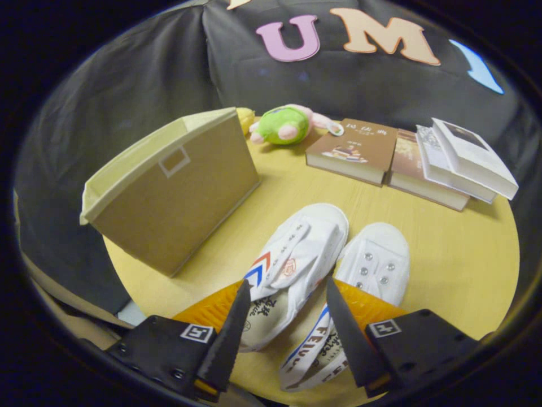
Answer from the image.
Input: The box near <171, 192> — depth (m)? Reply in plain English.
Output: It's roughly 0.215 metres from the lens.
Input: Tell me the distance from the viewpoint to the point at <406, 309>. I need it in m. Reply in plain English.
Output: 0.139 metres, roughly.
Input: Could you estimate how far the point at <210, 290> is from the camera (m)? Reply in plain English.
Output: 0.222 metres.
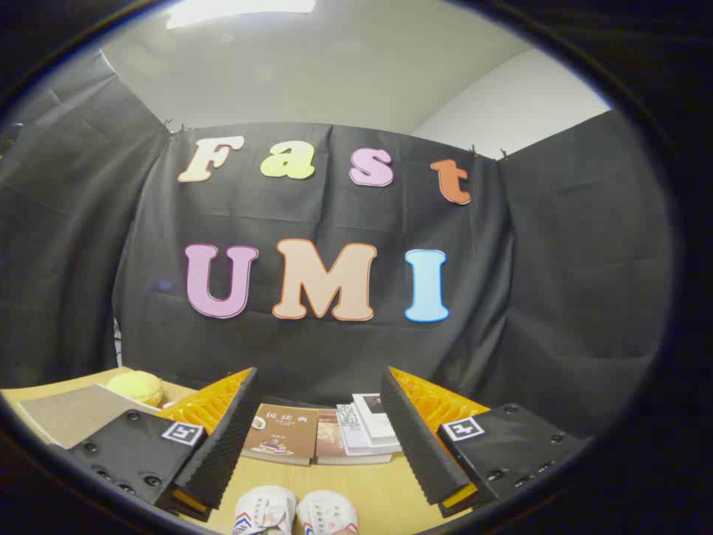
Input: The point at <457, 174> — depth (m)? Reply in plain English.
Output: It's roughly 1.095 metres from the lens.
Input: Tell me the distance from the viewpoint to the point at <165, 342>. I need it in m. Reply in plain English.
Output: 0.709 metres, roughly.
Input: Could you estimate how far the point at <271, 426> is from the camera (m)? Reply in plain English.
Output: 0.450 metres.
